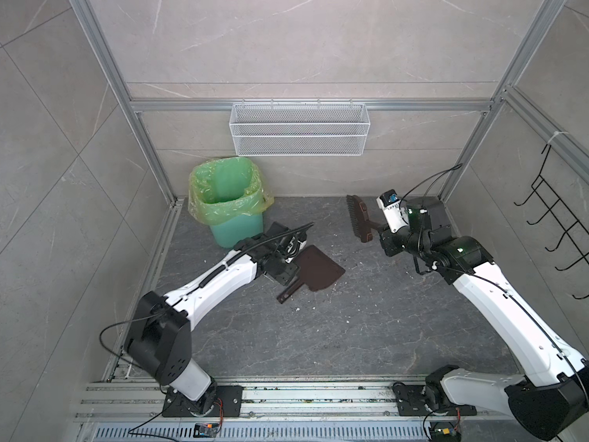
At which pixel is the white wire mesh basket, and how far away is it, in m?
(254, 134), 0.955 m
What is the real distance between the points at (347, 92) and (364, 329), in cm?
74.9
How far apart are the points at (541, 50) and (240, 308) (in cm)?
115.8
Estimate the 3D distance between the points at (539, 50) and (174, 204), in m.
1.355
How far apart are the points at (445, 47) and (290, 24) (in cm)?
45.0
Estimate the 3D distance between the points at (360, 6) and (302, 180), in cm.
62.5
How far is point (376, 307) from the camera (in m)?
0.923
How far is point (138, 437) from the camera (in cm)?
70.4
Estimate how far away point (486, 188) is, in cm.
101.8
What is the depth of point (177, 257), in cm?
104.9
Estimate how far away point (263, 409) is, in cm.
74.4
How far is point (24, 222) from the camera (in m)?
0.594
